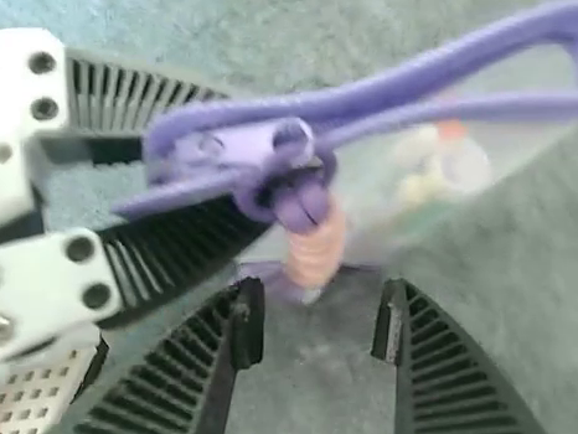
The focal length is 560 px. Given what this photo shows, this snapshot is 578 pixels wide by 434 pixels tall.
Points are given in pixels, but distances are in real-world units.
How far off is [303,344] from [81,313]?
0.210 meters

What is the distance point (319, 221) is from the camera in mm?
129

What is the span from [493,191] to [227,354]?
268 millimetres

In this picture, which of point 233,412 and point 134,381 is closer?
point 134,381

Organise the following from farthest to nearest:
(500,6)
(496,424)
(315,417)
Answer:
(500,6)
(315,417)
(496,424)

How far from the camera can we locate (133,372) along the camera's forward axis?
0.328ft

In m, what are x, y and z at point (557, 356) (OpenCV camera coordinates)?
(0.153, 0.079, 0.314)

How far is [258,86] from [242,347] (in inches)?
10.31

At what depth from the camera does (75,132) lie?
0.422ft

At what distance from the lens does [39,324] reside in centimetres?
11.4

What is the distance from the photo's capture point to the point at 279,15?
0.365 m

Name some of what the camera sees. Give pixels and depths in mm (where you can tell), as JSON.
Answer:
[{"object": "pouch", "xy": [499, 137]}, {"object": "stationery", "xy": [435, 170]}, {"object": "slider", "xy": [275, 148], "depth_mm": 118}]

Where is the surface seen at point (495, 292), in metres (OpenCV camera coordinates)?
(0.120, 0.044, 0.323)

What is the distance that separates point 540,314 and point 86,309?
0.277 m

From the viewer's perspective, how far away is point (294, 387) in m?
0.310

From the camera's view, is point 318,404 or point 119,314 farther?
point 318,404

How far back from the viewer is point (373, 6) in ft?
1.203

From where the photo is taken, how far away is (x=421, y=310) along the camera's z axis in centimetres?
12.2
